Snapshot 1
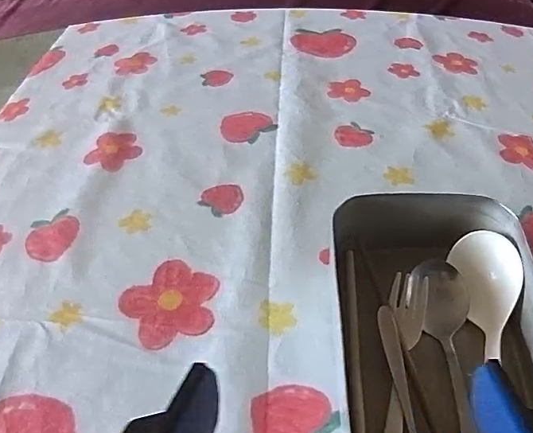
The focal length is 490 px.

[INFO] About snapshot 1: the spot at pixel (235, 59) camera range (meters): 0.555
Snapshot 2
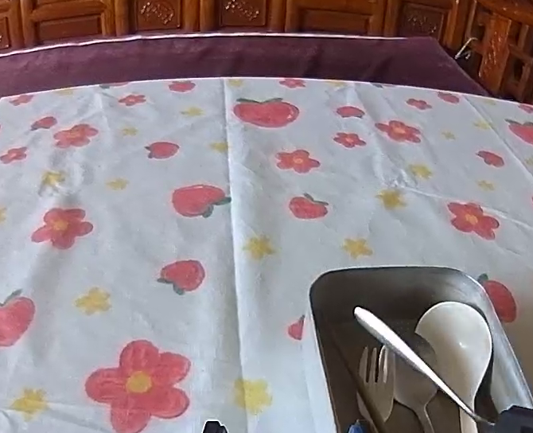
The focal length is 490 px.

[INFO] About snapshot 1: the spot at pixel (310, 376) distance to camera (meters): 0.281
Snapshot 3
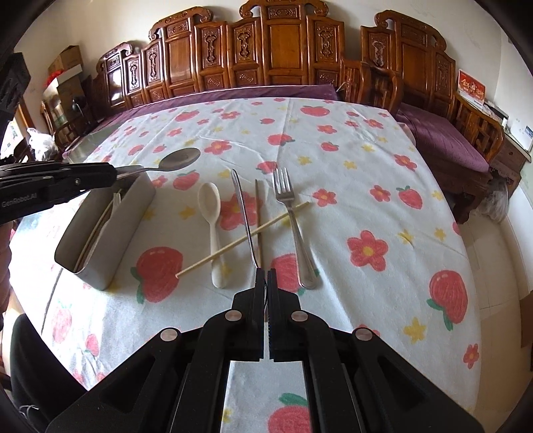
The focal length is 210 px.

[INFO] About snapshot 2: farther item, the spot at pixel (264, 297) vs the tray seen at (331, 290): spot at pixel (264, 297)
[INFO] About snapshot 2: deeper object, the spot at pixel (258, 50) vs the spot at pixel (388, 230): spot at pixel (258, 50)
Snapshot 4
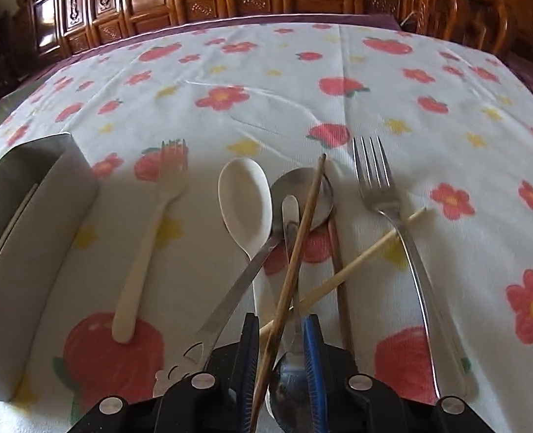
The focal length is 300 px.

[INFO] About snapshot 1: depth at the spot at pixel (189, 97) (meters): 0.500
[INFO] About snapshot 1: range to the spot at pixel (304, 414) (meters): 0.264
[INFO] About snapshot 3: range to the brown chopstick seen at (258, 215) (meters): 0.273
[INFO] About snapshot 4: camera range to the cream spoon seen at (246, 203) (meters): 0.188
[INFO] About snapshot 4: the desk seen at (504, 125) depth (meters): 0.251
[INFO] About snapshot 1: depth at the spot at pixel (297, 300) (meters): 0.319
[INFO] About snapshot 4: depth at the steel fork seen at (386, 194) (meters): 0.194
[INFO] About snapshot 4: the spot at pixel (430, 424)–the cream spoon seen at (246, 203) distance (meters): 0.155
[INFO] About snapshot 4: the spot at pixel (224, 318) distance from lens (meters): 0.146
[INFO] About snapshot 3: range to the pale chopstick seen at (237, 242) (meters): 0.243
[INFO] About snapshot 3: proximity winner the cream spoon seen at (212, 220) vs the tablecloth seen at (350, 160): cream spoon
